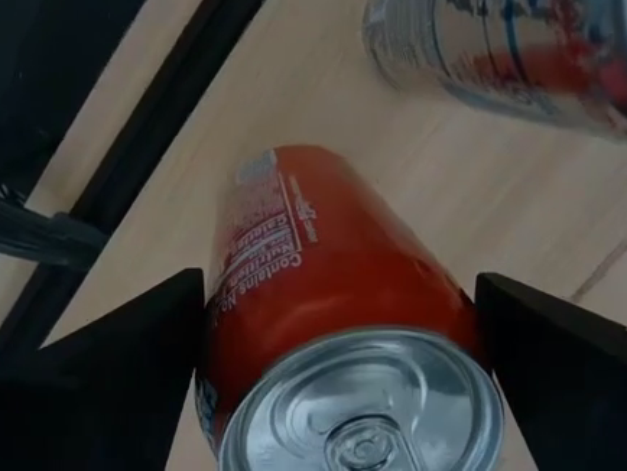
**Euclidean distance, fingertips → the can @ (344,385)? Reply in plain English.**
About 3.2 cm.

